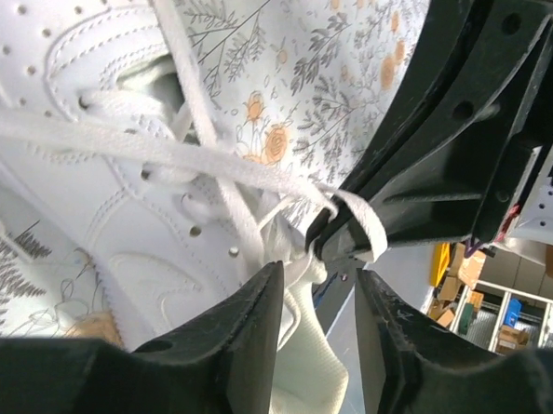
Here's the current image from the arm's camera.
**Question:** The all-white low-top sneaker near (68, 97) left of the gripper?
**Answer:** yep

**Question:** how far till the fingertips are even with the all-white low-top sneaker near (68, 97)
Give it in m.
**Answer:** 0.021 m

